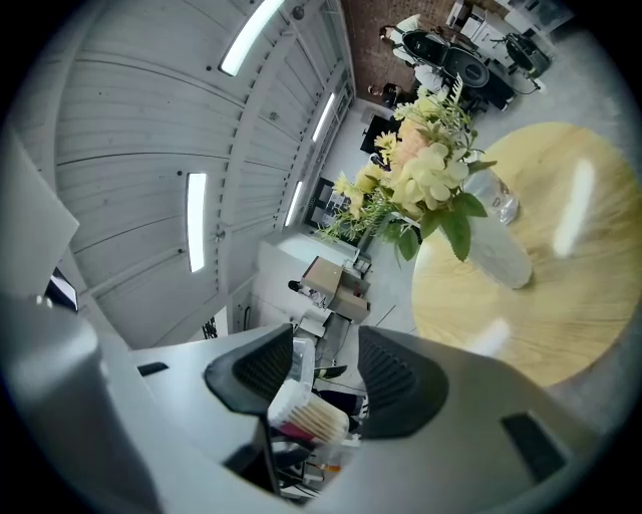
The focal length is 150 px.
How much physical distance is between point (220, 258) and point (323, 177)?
12.594 feet

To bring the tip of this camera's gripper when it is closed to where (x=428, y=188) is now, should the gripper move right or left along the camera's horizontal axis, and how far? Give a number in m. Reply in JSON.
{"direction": "right", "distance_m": 0.094}

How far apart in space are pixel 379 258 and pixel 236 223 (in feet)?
10.341

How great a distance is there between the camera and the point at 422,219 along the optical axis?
5.39 inches

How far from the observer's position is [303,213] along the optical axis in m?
4.957

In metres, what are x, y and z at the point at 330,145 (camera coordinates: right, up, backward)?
(0.119, 3.337, -4.027)

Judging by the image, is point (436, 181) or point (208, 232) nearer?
point (436, 181)

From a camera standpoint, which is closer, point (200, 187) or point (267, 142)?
point (200, 187)

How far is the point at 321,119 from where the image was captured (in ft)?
8.913

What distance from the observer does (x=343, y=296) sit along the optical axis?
255.8cm

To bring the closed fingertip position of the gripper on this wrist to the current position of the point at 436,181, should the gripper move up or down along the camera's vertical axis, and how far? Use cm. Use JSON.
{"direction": "up", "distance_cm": 11.4}

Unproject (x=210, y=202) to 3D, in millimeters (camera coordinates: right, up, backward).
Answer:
(-1694, 759, -1817)

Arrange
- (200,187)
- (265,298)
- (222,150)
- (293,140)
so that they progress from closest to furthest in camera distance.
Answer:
1. (200,187)
2. (222,150)
3. (293,140)
4. (265,298)

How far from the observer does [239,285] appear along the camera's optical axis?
343.4 centimetres

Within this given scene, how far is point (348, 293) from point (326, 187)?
3417mm

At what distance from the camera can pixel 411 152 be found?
0.118 m

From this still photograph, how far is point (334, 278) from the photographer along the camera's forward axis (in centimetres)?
277.0

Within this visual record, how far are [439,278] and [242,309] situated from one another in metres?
5.419

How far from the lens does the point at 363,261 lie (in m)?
3.891

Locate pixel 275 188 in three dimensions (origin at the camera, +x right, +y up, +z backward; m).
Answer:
(-1.224, 1.582, -3.342)

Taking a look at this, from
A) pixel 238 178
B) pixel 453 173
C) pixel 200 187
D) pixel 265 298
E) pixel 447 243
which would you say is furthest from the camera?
pixel 265 298

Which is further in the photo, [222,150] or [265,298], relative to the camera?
[265,298]

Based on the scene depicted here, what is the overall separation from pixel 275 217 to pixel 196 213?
2.860 metres

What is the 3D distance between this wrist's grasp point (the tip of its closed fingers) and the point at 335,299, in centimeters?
253.4

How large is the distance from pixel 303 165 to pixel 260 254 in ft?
8.676

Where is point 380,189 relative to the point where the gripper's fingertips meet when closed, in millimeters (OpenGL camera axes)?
(68, 127, -51)

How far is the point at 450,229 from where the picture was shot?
0.113 meters
